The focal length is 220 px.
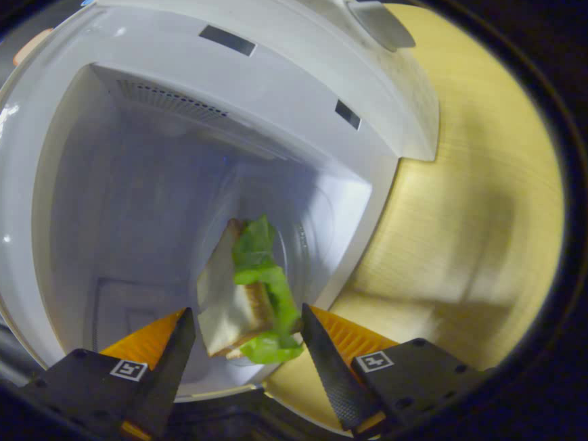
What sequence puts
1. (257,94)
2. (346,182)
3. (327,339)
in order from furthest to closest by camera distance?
(346,182), (327,339), (257,94)

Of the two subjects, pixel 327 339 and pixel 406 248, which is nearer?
pixel 327 339

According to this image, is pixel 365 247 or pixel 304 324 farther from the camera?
pixel 365 247

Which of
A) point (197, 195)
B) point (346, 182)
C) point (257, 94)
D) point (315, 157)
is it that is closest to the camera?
point (257, 94)

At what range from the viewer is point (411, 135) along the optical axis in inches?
4.61

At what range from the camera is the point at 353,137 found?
11.5 cm

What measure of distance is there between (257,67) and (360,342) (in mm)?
149

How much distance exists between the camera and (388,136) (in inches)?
5.07

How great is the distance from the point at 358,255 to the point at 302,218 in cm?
5.9

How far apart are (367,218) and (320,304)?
0.09 m

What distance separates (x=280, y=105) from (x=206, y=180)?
0.26 meters

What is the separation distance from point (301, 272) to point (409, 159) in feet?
0.49

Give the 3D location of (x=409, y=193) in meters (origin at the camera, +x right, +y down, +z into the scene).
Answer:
(0.103, -0.026, 0.171)

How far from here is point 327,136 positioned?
104 mm

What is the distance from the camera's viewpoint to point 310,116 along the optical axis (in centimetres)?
9.2

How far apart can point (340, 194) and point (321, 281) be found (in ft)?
0.25

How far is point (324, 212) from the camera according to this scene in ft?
0.56

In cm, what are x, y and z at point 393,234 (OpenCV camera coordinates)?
(8.7, 1.3, 17.4)

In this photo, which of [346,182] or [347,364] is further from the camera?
[346,182]

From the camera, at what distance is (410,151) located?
140mm

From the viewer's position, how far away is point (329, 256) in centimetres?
16.2

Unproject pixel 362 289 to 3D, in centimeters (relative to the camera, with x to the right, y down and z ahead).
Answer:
(6.4, 6.8, 17.8)

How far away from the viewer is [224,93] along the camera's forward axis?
0.214 feet
